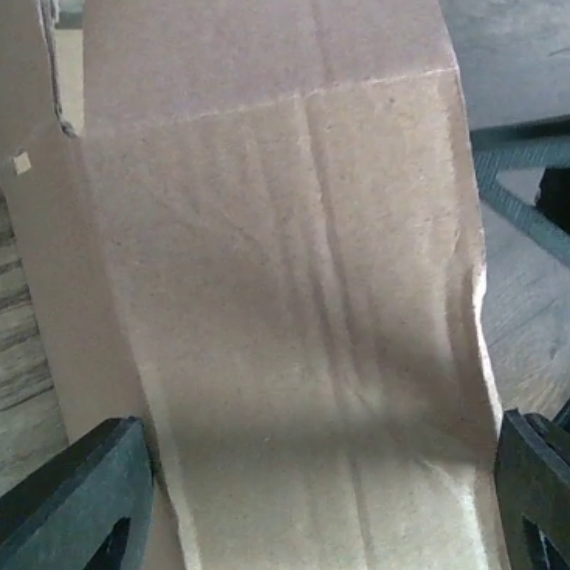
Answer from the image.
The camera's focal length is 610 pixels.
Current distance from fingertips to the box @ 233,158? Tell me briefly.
The distance separating the box @ 233,158 from the fingertips is 48mm.
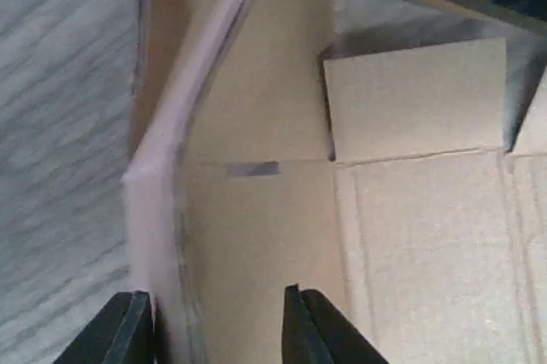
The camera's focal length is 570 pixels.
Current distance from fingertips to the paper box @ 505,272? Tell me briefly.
The distance separating the paper box @ 505,272 from the fingertips is 137mm.
